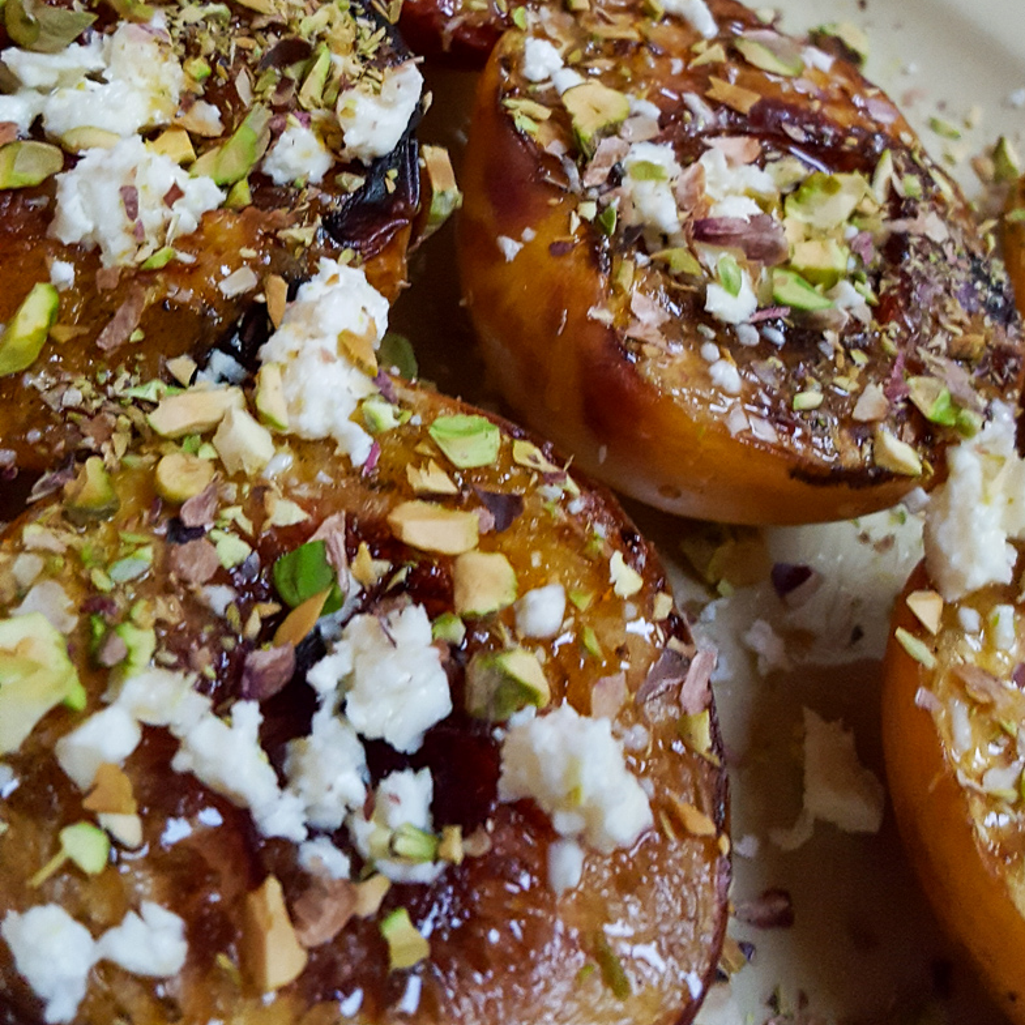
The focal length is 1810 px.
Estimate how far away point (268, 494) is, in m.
0.187
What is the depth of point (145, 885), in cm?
17.2
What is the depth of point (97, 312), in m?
0.193
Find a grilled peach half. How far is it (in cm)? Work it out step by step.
Location: (722, 264)
Edge pixels: (483, 72), (939, 440)
Span in the image = √((939 - 483)² + (440 - 72)²) = 586 px
Physical span ≈ 7.0 cm
Depth = focal length × physical span / span in the image = 1810 × 7.0 / 586 = 21.6 cm
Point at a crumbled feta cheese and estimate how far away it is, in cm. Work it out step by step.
Location: (320, 357)
Edge pixels: (320, 438), (331, 259)
Span in the image = √((331 - 320)² + (438 - 259)²) = 179 px
Physical span ≈ 1.9 cm
Depth = focal length × physical span / span in the image = 1810 × 1.9 / 179 = 19.2 cm
